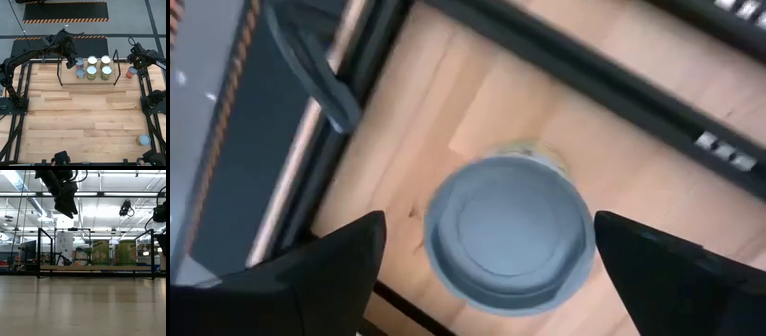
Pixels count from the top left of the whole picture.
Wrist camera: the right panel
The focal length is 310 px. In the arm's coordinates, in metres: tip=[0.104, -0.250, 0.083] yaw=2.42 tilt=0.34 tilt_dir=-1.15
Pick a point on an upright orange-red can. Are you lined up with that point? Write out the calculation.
Upright orange-red can: pixel (506, 234)
Where the gripper would land: (503, 209)
Offset right in the image ≈ 0.001 m
Offset up in the image ≈ -0.011 m
Image right, in the arm's axes = (cos(yaw), sin(yaw)) = (cos(2.42), sin(2.42)) = (-0.751, 0.661)
Image up, in the arm's axes = (-sin(yaw), cos(yaw)) = (-0.661, -0.751)
Move = offset right × image right + offset up × image up = 0.001 × (-0.751, 0.661) + (-0.011) × (-0.661, -0.751) = (0.007, 0.009) m
New position = tip + move = (0.104, -0.250) + (0.007, 0.009) = (0.111, -0.241) m
Length of the move = √(0.007² + 0.009²) = 0.011 m
Lined up (within 0.02 m)? 0.011 < 0.02, so yes
